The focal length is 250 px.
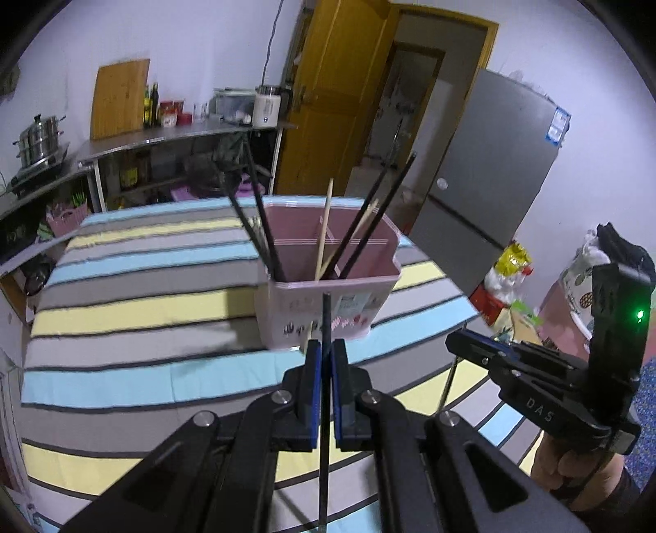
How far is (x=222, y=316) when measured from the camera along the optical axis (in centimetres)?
30.0

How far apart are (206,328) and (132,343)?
0.101 metres

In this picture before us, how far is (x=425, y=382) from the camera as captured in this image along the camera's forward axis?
29.7 centimetres

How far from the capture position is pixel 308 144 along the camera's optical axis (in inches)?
61.88

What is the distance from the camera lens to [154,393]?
0.671 feet

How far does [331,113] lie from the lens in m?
1.505

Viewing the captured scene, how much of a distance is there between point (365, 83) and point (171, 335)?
2.056 metres

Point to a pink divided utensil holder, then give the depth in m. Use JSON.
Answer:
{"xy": [290, 306], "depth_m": 0.244}

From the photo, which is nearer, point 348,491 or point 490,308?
point 348,491

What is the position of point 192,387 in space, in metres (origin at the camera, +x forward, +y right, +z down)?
(0.226, -0.141, 0.112)

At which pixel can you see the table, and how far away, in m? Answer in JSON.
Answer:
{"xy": [123, 308], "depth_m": 0.258}

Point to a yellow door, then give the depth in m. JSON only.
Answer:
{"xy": [328, 103], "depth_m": 1.418}

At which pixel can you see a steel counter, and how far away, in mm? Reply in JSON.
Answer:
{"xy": [176, 135], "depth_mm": 844}

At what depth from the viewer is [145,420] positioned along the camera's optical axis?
181mm

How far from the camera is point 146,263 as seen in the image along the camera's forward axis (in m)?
0.322

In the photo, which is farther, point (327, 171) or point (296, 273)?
point (327, 171)

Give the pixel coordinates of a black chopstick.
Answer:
[326, 390]

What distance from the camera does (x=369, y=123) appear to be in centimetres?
294.7

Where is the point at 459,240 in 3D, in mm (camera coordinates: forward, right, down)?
(1142, 684, -208)

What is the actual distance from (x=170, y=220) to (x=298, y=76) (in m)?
1.317

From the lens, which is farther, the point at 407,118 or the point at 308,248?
the point at 407,118

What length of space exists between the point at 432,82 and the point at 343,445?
3.339m
